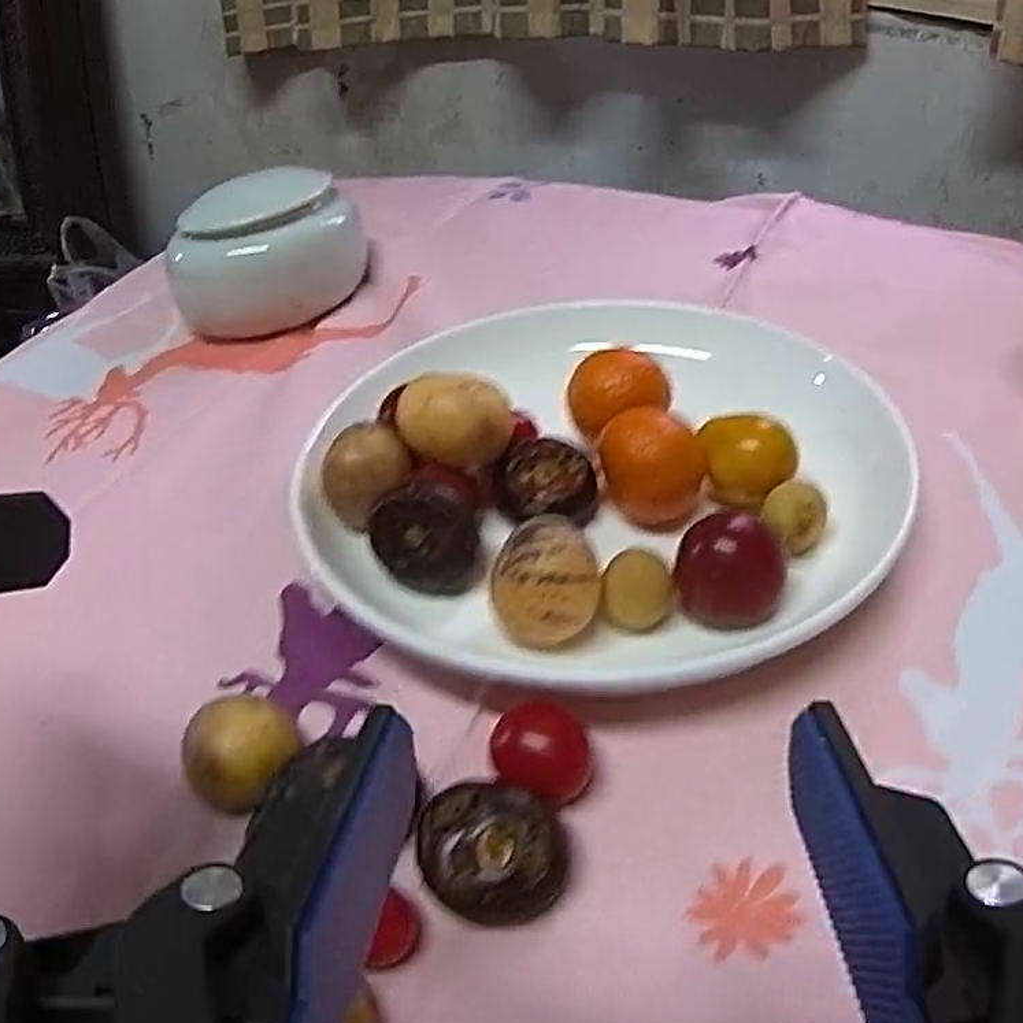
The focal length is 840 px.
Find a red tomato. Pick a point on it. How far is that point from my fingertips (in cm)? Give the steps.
Where the fingertips would meet: pixel (614, 743), depth ≈ 12.9 cm
Red tomato: pixel (540, 751), depth ≈ 24.2 cm
Ahead = object depth − fingertip depth = 24.2 − 12.9 = 11.3 cm
Right of the fingertips ≈ -2.1 cm
Down from the fingertips ≈ 3.4 cm
Straight-line distance = √(ahead² + right² + down²) = √(11.3² + (-2.1)² + 3.4²) = 12.0 cm
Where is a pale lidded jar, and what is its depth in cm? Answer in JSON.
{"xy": [270, 255], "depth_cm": 47.1}
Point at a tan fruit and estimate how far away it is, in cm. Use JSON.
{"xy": [238, 751], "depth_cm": 23.8}
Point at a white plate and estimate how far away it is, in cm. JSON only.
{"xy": [838, 399], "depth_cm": 37.9}
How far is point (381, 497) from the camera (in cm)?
30.6
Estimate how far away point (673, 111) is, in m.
1.013
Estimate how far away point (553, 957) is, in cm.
21.1
